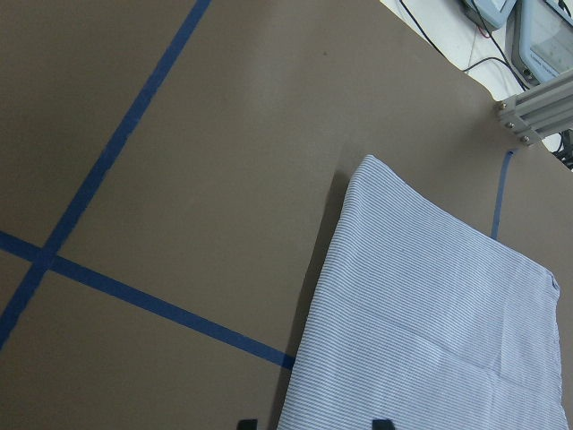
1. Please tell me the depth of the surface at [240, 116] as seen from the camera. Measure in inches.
13.8 in
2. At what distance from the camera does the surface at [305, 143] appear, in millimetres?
377 mm
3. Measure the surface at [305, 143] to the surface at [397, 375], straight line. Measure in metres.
0.219 m
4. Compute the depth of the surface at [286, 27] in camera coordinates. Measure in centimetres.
39.6 cm
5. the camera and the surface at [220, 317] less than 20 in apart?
yep
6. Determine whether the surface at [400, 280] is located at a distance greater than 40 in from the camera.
nope
